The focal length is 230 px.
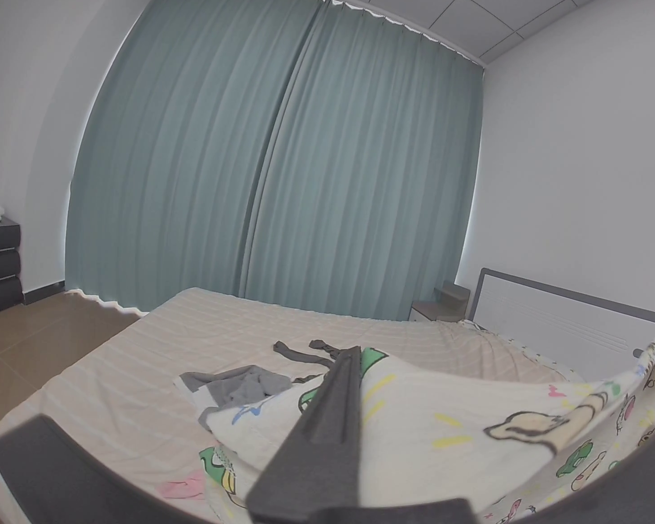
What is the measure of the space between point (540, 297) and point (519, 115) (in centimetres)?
138.4

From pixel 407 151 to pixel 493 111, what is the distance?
0.985 metres

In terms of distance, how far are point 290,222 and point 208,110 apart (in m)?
0.995

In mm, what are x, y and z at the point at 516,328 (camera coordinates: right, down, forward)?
(1138, 452, 1133)

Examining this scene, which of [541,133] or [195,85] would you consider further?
[195,85]

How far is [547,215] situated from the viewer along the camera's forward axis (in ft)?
3.262

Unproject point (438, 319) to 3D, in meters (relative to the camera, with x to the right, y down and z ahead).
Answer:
(0.818, 0.450, 1.601)

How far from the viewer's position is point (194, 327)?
0.929 m

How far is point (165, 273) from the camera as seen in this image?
1537 mm

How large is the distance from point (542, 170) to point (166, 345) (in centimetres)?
215.8

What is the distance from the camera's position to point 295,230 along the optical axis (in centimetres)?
159.0

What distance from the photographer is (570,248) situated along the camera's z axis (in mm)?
835

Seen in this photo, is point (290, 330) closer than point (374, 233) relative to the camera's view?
Yes

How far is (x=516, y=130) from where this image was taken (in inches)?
47.99

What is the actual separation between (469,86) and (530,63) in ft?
2.065

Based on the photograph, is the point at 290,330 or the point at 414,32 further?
the point at 414,32

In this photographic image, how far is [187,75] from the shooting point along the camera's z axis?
1.254 metres

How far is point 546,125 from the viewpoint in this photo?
94.8 cm

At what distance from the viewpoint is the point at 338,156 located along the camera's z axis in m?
1.531

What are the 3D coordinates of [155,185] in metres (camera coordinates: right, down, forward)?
(-1.229, -0.490, 1.401)

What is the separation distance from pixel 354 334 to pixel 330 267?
0.593 meters
